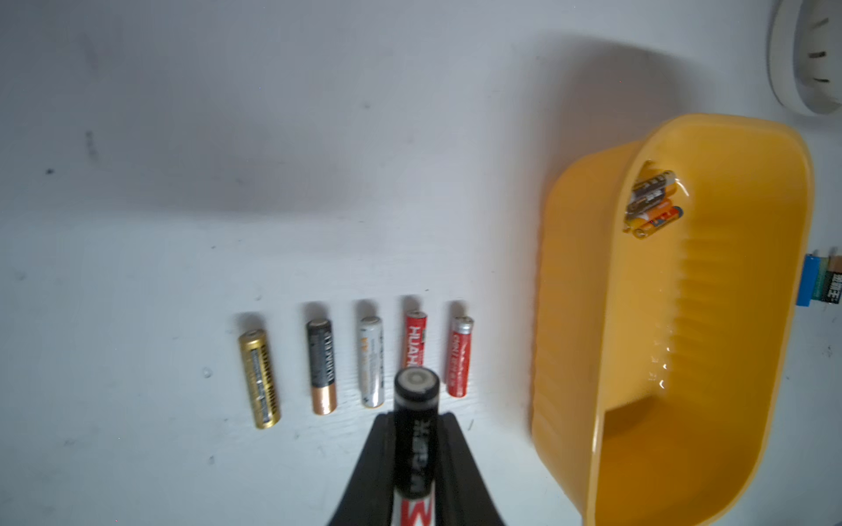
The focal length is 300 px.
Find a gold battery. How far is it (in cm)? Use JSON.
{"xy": [252, 340], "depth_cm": 14.6}
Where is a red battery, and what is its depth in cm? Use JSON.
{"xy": [463, 324], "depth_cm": 18.1}
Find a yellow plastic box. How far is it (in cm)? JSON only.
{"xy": [665, 313], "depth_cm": 25.1}
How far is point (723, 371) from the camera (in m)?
0.231
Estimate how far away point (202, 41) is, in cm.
13.3
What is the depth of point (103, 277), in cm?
13.4
